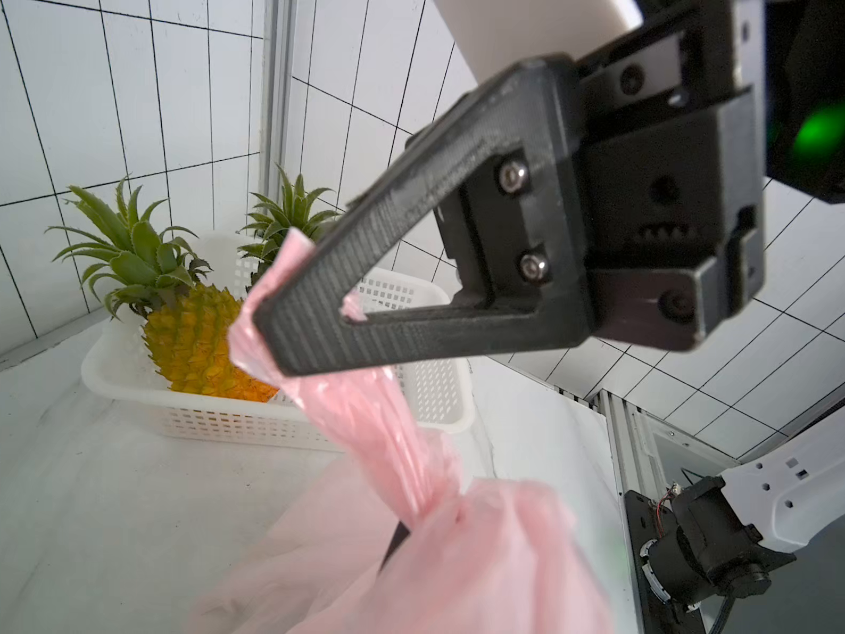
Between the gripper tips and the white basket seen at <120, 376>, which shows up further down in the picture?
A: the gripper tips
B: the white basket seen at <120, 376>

A

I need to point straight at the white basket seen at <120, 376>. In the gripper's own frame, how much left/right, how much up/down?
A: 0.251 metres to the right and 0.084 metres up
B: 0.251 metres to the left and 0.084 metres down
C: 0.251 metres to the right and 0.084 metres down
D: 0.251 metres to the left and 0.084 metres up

B

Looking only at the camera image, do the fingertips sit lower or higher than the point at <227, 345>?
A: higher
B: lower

B

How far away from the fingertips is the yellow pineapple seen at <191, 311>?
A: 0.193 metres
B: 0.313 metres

B

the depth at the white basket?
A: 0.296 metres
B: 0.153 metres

A

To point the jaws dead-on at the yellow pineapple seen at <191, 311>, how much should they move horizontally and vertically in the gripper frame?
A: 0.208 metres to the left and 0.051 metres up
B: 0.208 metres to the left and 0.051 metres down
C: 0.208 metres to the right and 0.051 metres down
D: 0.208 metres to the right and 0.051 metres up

B

